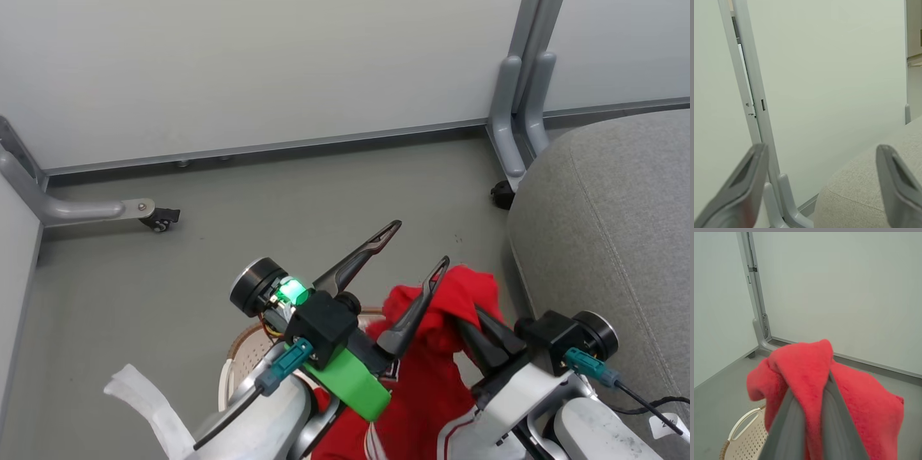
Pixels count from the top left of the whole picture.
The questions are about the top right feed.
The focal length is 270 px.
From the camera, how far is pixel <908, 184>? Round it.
3 in
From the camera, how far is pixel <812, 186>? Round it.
39 in
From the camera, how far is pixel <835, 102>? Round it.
42 in
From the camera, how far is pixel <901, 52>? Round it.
55 in
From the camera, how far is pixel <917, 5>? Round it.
168 in
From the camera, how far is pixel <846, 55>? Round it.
43 in
